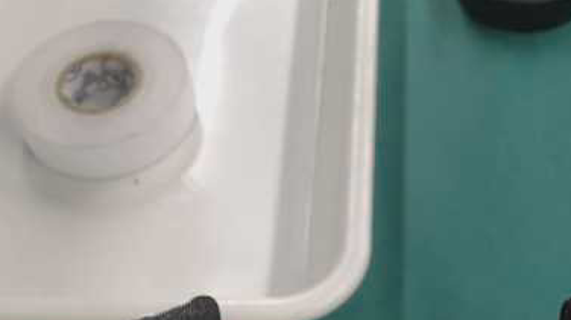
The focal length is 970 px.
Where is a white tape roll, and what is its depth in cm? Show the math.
Pixel: (102, 102)
Opposite edges: (20, 128), (188, 72)
Apparent span = √((188 - 20)² + (128 - 72)²) = 177 px
Real span ≈ 7.3 cm
Depth = focal length × real span / apparent span = 970 × 7.3 / 177 = 40.0 cm
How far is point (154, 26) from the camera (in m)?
0.465
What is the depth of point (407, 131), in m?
0.424
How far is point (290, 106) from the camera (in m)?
0.433
